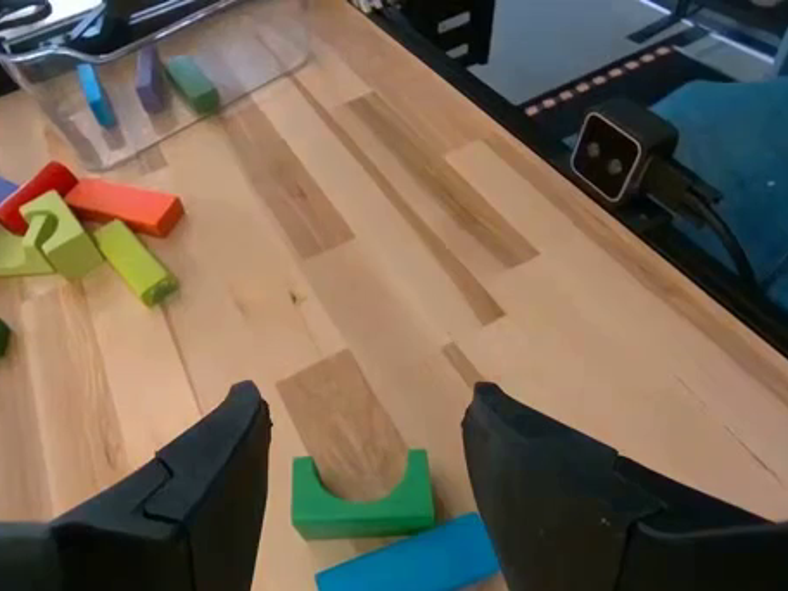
1. How far do I need to slide sideways to line up with the blue bar at x=410, y=567, in cm?
3.0 centimeters right
2. After going 10 centimeters forward, am I still short of the blue bar at x=410, y=567? Return a boolean.
false
3. Question for the scene: gripper goes 6 centimeters ahead in its facing direction — is the green arch block at x=362, y=517 still beyond it? Return a boolean.
true
